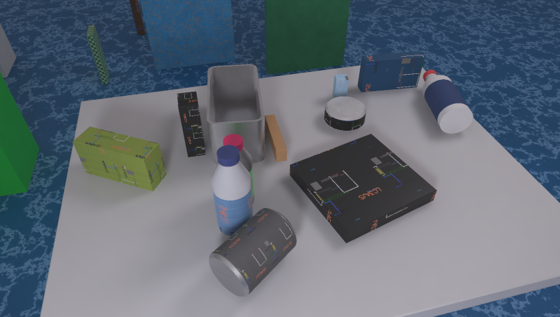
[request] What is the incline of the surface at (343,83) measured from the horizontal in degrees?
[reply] Roughly 89 degrees.
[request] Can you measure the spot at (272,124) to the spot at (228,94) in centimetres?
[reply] Roughly 15 cm.
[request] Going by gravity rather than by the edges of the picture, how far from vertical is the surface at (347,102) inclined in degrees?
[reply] Roughly 90 degrees.
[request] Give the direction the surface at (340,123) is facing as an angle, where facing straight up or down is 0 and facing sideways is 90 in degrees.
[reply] Roughly 90 degrees.
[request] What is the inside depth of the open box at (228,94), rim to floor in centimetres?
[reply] Roughly 9 cm.
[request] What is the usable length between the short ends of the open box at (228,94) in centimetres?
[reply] Roughly 19 cm.
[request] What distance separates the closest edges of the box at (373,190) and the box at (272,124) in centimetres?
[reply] Roughly 4 cm.
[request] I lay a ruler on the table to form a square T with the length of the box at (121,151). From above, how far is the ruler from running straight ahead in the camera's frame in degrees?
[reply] Roughly 19 degrees.
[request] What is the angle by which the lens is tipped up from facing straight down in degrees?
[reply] Roughly 48 degrees.
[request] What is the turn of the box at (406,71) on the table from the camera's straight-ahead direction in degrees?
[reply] Roughly 81 degrees.
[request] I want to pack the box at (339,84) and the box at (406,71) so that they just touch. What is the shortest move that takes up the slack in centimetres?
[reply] Roughly 4 cm.
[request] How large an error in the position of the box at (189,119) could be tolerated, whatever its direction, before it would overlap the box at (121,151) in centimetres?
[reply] Roughly 6 cm.
